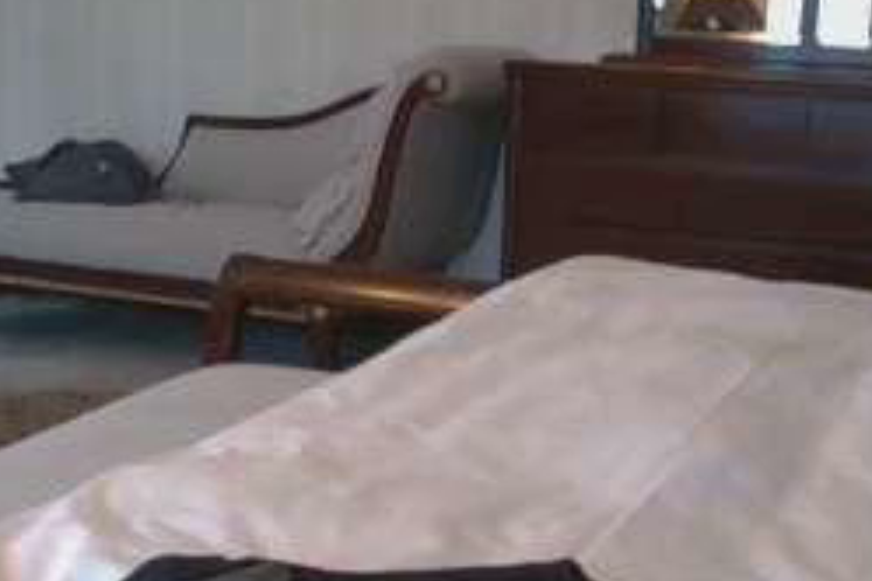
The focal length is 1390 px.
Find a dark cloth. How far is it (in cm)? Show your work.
Location: (85, 169)
Edge pixels: (5, 171), (152, 171)
Size in pixels = 152 - 5 = 147 px
Real size ≈ 43.3 cm
Distance from the camera = focal length * real size / size in pixels = 1390 * 43.3 / 147 = 409.4 cm
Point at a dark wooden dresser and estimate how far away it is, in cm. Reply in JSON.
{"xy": [831, 176], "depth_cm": 311.6}
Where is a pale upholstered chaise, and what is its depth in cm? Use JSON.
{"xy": [372, 176], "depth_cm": 319.9}
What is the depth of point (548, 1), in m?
3.682
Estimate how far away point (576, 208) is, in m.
3.304
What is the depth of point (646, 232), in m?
3.256
